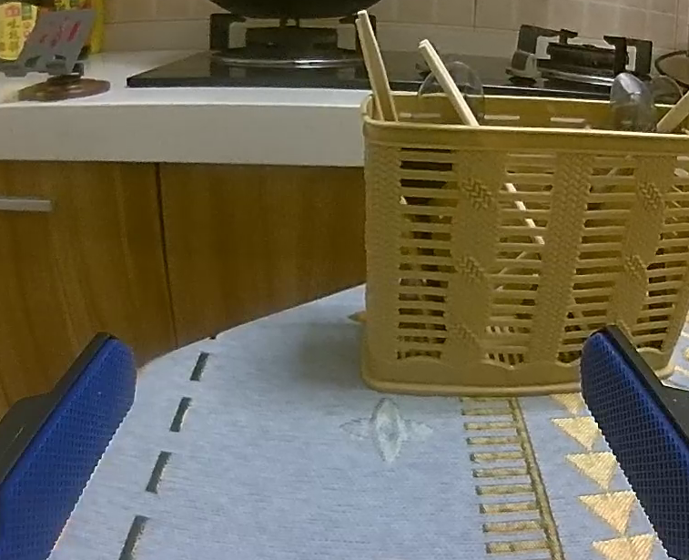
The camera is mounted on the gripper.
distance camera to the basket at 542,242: 0.247 meters
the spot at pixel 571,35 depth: 0.739 meters
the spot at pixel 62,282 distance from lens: 0.505 meters
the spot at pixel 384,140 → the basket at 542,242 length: 0.087 meters
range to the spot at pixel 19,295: 0.512 meters
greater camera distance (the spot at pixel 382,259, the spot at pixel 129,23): The spot at pixel 129,23
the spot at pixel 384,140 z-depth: 0.233 meters
